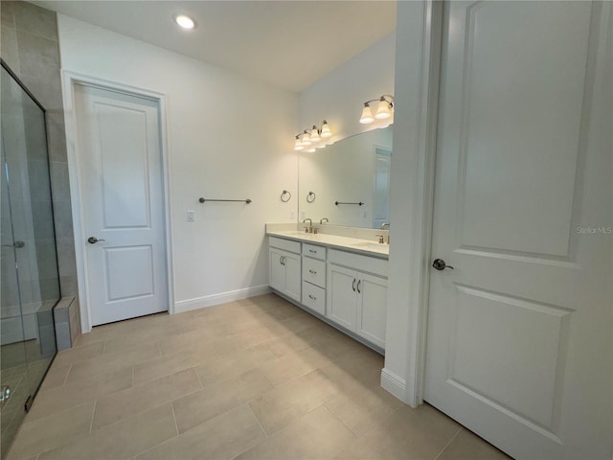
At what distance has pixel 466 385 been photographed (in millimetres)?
1359

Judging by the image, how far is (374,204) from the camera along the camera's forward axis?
2.61m

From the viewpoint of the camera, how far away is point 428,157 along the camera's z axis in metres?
1.38

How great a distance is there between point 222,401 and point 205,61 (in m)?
3.14

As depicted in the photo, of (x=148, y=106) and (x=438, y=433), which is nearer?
(x=438, y=433)

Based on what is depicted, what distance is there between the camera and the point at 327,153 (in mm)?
3164

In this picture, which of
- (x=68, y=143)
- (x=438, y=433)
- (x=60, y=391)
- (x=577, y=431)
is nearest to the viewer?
(x=577, y=431)

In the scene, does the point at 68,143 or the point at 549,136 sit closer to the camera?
the point at 549,136

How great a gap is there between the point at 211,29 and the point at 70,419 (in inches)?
115

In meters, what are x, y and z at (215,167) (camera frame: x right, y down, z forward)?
(-1.04, -0.71, 2.92)

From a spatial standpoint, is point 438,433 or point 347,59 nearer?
point 438,433

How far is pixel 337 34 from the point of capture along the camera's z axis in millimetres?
2293

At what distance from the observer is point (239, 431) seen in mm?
1344

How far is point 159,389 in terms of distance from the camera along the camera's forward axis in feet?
5.42

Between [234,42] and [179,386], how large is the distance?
9.44 ft

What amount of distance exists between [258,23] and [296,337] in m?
2.72

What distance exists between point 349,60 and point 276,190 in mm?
1664

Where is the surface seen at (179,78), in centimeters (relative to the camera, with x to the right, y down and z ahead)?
(-131, -156, 264)

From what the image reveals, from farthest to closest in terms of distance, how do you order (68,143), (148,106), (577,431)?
(148,106) > (68,143) > (577,431)

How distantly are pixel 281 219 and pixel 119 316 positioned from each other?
205 cm

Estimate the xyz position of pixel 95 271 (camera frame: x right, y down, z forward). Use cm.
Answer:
(-200, 39, 244)

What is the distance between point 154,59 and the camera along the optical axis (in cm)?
251

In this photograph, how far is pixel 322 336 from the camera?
234cm
